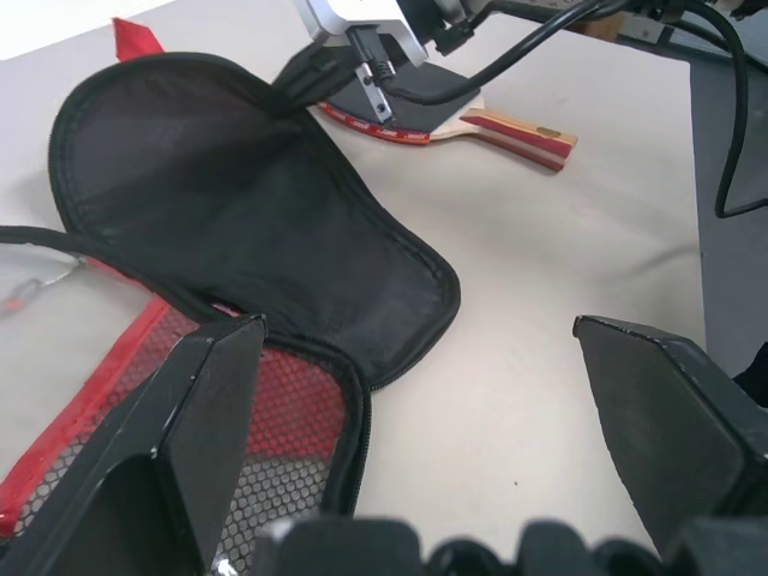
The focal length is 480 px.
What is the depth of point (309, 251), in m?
0.29
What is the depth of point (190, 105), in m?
0.31
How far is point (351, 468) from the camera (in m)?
0.20
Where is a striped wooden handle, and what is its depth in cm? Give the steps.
Pixel: (547, 147)
Endpoints: (476, 127), (569, 154)
Size in pixels = √((569 - 476)² + (154 - 127)²) = 97 px
Physical size ≈ 8.0 cm
Distance = focal length × physical size / size in pixels = 480 × 8.0 / 97 = 39.6 cm
